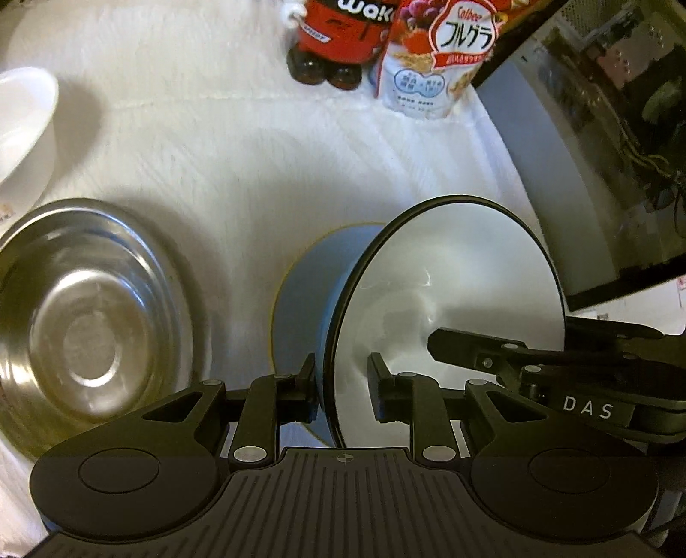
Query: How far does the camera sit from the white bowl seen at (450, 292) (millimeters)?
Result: 181
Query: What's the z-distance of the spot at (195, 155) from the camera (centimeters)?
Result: 24.8
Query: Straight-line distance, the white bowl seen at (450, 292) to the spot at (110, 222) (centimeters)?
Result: 20.9
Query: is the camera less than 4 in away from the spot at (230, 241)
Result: No
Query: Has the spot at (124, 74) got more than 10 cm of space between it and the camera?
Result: Yes
